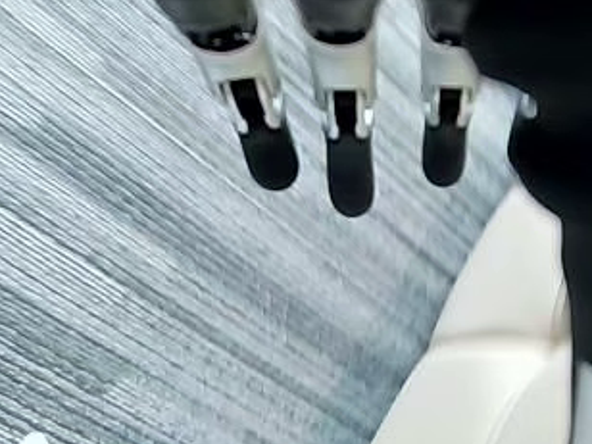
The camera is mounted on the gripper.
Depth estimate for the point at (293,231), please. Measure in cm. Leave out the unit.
60.2
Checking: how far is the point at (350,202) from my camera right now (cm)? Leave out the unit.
19.4
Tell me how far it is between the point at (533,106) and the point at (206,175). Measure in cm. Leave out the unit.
53.4
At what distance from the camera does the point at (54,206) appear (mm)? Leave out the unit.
527
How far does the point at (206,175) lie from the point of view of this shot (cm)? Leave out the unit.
58.5
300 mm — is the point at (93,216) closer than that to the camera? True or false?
False.
